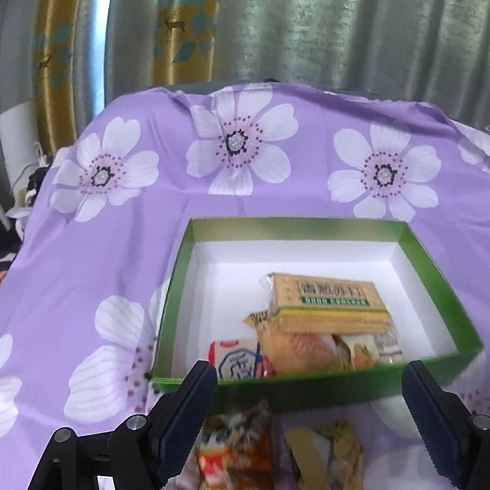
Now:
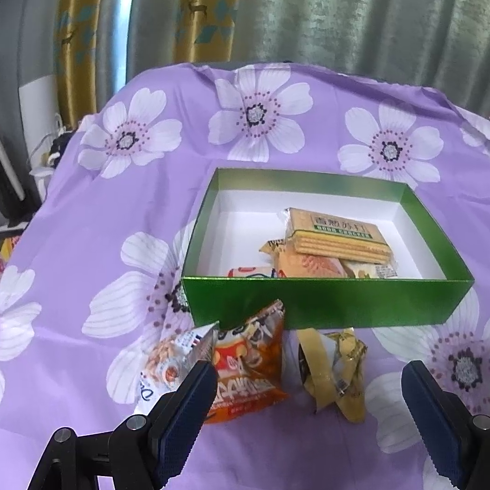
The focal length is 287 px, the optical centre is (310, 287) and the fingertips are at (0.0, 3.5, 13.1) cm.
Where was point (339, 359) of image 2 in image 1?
[334, 461]
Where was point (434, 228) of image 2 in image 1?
[435, 276]
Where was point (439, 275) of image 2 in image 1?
[445, 337]
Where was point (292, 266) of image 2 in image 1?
[278, 349]
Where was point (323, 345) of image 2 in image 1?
[316, 448]
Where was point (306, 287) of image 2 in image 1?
[294, 383]
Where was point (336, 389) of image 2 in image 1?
[331, 488]
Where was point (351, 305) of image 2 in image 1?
[347, 390]
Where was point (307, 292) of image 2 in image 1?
[297, 386]
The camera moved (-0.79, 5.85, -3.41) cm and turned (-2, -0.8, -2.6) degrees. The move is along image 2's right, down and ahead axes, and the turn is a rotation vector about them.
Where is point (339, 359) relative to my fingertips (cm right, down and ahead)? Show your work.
Match in image 1: (334, 461)
Lens distortion: too large to triangulate
Estimated depth ≈ 20.2 cm
Right of the camera = (x - centre x) · depth / focal length = (339 - 310) · 20.2 / 287 = 2.0 cm
Down from the camera = (y - centre y) · depth / focal length = (359 - 287) · 20.2 / 287 = 5.1 cm
Offset = (right, down, depth) - fingertips = (2.0, 5.1, 20.2) - (0.0, 3.5, 13.1) = (2.0, 1.6, 7.1) cm
Between the fingers? no
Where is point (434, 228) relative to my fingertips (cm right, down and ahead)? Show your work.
Match in image 1: (435, 276)
Lens distortion: too large to triangulate
Estimated depth ≈ 31.7 cm
Right of the camera ≈ 14.9 cm
Down from the camera ≈ -7.0 cm
Offset = (right, down, depth) - fingertips = (14.9, -7.0, 31.7) - (0.0, 3.5, 13.1) = (14.9, -10.5, 18.6) cm
Between the fingers? no
